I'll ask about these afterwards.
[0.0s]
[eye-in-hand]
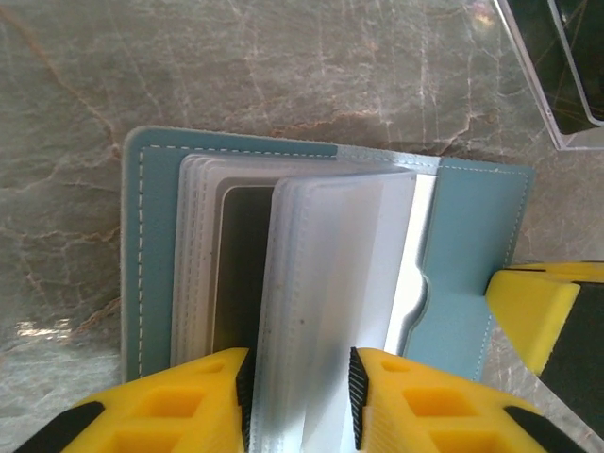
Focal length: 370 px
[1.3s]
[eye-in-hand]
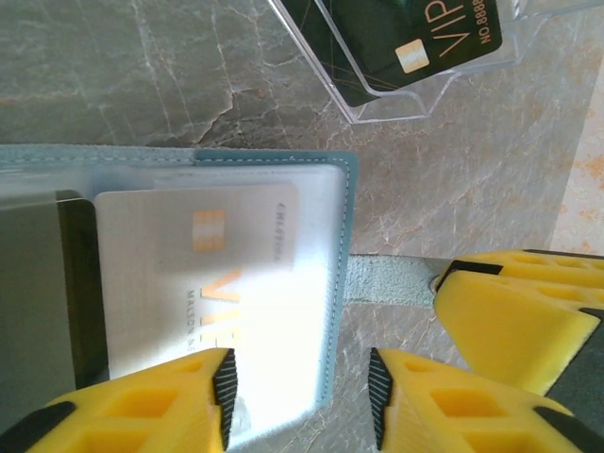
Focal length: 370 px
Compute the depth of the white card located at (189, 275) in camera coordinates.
99 mm
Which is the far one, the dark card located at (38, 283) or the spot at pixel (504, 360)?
The spot at pixel (504, 360)
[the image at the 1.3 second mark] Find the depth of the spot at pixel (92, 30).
82 mm
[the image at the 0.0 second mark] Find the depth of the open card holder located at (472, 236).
142 mm
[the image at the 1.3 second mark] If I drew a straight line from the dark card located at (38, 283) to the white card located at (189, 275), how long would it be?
33 mm
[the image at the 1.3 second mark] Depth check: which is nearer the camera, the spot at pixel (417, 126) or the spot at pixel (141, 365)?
The spot at pixel (141, 365)
